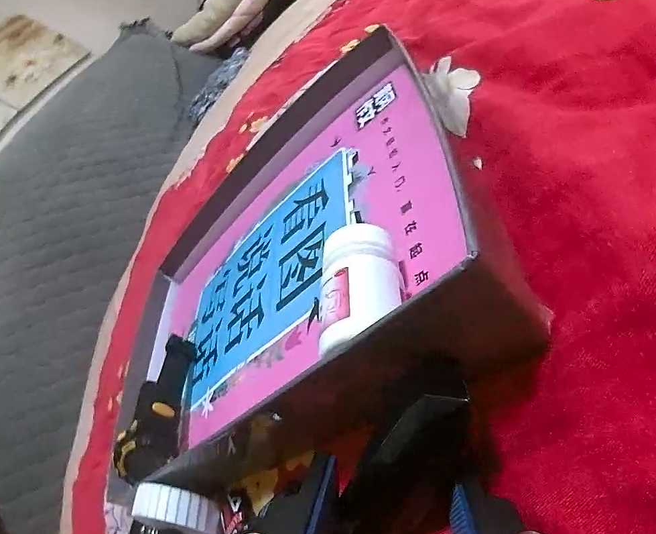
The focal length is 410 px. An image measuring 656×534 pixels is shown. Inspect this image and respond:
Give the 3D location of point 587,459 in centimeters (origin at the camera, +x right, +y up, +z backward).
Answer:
(5.7, -4.1, -7.1)

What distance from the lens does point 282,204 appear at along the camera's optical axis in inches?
10.84

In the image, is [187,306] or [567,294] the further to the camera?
[187,306]

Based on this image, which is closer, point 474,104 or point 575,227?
point 575,227

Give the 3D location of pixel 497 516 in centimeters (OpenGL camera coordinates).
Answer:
(3.5, -5.2, -7.0)

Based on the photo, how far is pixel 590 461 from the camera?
0.228ft

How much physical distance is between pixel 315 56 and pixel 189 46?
63.81 inches

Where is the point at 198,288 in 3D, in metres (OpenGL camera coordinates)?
(-0.111, -0.014, -0.343)

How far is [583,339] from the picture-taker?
0.085 metres

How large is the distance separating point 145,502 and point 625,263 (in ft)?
0.710

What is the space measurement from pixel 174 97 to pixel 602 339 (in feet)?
5.376

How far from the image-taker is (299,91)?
361 millimetres

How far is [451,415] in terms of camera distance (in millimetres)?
82

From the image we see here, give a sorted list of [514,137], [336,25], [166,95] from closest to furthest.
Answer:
1. [514,137]
2. [336,25]
3. [166,95]

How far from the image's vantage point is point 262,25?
1637mm

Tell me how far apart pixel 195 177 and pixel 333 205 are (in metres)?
0.497

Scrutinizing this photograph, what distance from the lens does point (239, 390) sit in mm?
198

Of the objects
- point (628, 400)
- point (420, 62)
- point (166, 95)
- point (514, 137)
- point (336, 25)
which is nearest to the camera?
point (628, 400)

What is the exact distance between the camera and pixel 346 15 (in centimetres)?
47.5

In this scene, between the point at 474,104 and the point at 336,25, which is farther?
the point at 336,25

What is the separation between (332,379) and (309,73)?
0.411 m

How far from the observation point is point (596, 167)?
0.101m

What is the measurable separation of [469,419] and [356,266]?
0.057m
